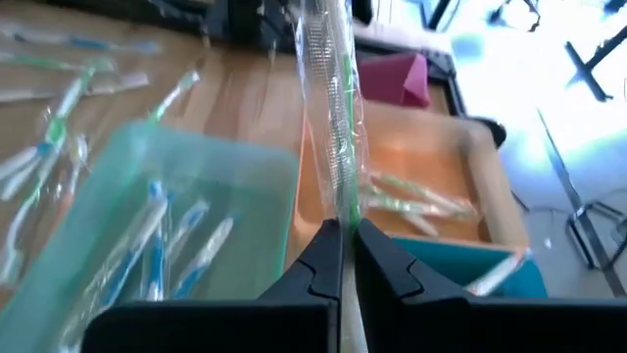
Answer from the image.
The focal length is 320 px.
The camera is separated from the handle at pixel (342, 212) by 99 millimetres.
The camera is separated from the wrapped green toothbrush at pixel (331, 117) by 99 millimetres.
In this image, the depth of the point at (227, 155) is roughly 345 millimetres.
